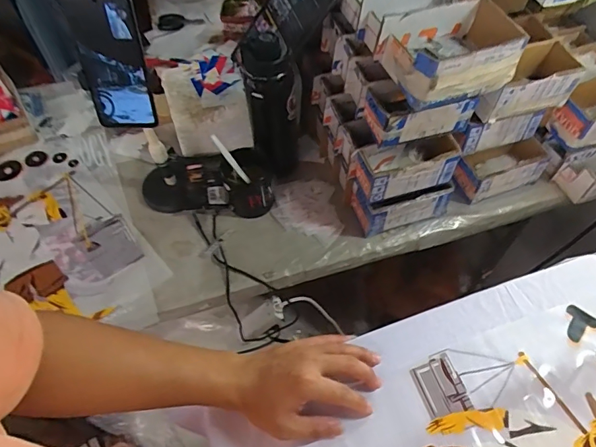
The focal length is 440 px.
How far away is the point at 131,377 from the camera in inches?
16.87

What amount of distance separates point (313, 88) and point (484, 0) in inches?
12.13

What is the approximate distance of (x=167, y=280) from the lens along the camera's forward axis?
72.4 cm

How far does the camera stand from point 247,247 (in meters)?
0.757

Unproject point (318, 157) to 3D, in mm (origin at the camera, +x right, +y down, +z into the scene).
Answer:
(43, -134, 884)

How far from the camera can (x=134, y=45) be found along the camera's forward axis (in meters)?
0.579

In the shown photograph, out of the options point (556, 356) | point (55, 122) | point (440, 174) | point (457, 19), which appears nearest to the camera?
point (556, 356)

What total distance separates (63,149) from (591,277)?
3.078 feet

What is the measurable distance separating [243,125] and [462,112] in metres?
0.406

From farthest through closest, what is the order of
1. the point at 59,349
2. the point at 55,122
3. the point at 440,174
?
1. the point at 55,122
2. the point at 440,174
3. the point at 59,349

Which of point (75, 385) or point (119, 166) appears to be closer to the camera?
point (75, 385)

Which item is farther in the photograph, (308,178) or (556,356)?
(308,178)

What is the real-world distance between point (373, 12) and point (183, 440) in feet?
2.697

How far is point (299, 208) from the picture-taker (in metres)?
0.800

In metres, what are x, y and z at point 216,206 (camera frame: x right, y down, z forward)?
(-0.144, -0.032, 0.801)

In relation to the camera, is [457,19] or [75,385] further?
[457,19]

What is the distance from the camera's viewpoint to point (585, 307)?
54.0 centimetres

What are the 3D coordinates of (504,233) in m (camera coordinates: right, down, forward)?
(0.698, 0.033, 1.438)

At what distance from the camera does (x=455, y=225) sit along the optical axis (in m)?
0.789

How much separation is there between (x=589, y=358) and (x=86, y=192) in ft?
2.754

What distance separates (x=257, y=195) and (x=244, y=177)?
0.038 m

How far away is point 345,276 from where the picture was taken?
156.8cm

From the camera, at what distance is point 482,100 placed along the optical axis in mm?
639
